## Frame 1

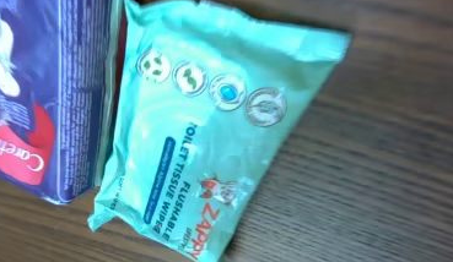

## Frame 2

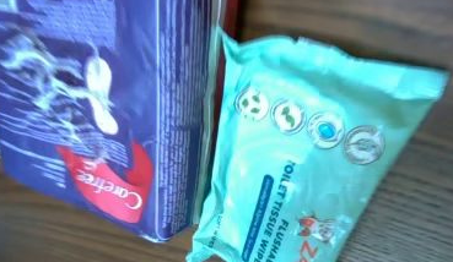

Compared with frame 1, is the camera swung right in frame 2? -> No
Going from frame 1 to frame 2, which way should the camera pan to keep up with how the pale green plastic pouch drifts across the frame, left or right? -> Right
